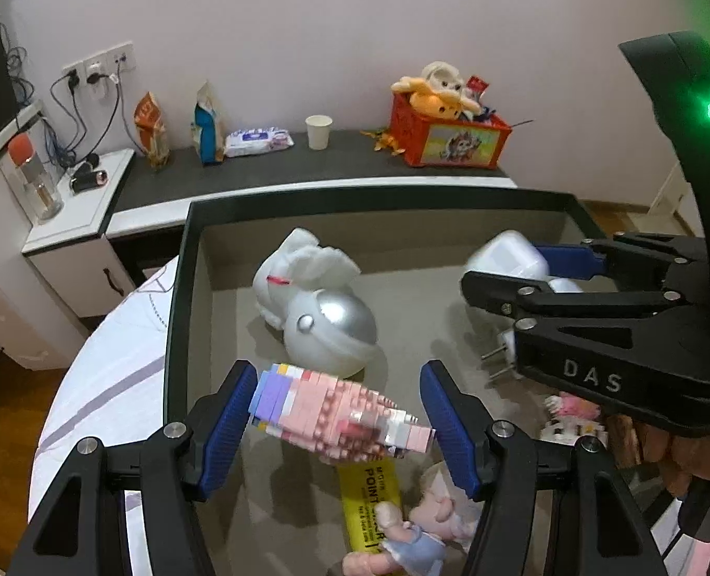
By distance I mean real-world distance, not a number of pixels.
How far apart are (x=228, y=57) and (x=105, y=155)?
1.616ft

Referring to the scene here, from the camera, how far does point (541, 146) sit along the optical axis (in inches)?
46.65

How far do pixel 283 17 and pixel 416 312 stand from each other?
2.854 feet

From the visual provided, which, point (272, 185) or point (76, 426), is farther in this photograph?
point (272, 185)

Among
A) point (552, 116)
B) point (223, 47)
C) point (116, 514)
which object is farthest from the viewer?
point (552, 116)

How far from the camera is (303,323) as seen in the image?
13.4 cm

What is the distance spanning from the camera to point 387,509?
0.343ft

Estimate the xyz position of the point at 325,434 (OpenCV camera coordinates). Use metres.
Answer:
(-0.008, 0.043, 0.087)

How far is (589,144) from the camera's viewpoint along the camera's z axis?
1213 millimetres

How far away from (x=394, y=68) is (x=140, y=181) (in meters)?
0.819

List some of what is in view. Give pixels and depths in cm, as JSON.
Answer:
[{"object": "yellow tube", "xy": [369, 508], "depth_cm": 10.9}, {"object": "red toy crate", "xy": [450, 139], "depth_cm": 80.5}, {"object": "dark shelf", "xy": [291, 165], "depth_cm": 79.6}, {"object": "case", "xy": [507, 259], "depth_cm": 16.1}, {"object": "small doll", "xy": [406, 550], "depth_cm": 8.8}, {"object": "dark-rimmed tray", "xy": [177, 305], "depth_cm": 12.0}]

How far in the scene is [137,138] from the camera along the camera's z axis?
2.427 feet

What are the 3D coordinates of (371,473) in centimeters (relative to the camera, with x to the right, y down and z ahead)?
(0.8, 7.9, 12.0)

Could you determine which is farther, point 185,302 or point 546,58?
point 546,58

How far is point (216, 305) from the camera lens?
7.01 inches

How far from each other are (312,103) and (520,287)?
3.089 feet

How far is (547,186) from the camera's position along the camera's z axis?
1422mm

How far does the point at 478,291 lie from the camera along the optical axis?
14.8cm
